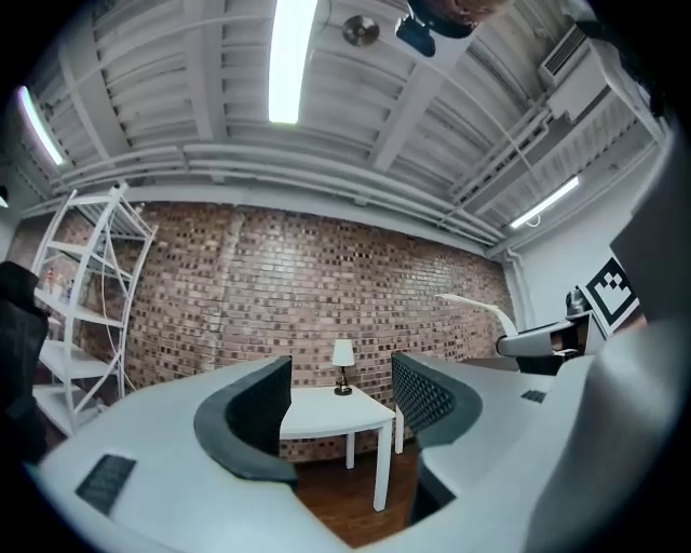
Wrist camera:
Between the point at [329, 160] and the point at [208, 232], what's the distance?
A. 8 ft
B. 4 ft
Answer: B
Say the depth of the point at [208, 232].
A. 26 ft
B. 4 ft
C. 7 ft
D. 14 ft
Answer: B
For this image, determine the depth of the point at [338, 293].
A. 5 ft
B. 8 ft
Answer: A
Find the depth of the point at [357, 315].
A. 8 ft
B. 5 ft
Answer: B
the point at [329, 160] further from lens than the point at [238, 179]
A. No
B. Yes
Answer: A
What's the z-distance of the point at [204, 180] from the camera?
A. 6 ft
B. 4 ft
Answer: B
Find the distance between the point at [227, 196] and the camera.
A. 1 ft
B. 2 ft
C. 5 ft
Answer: C
